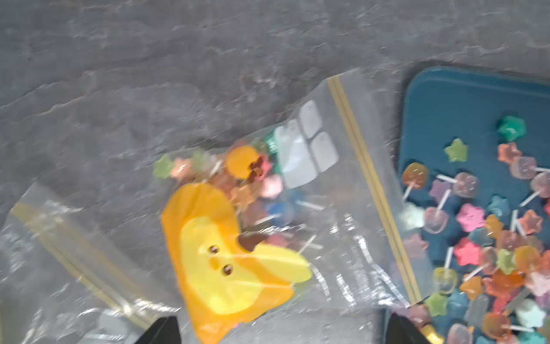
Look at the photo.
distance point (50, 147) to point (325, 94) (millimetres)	259
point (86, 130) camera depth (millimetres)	279
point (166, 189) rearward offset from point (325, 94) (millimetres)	40
